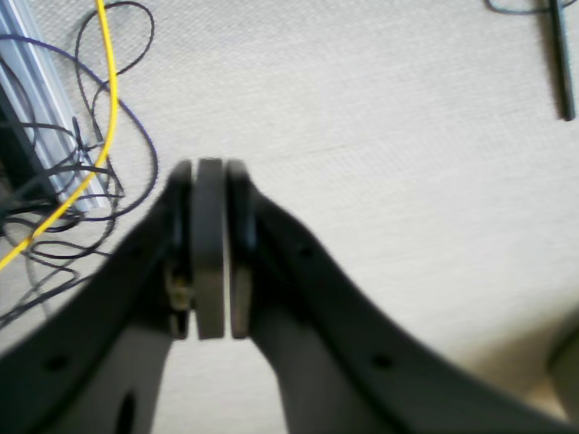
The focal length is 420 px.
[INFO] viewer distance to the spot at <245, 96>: 0.60 meters.
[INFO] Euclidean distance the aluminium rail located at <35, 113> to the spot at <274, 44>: 0.33 meters.
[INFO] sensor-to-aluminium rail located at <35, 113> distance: 0.51 meters.
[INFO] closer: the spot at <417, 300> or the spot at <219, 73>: The spot at <219, 73>.
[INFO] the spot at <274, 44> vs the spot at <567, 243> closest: The spot at <274, 44>.
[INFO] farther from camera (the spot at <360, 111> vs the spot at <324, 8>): The spot at <360, 111>.
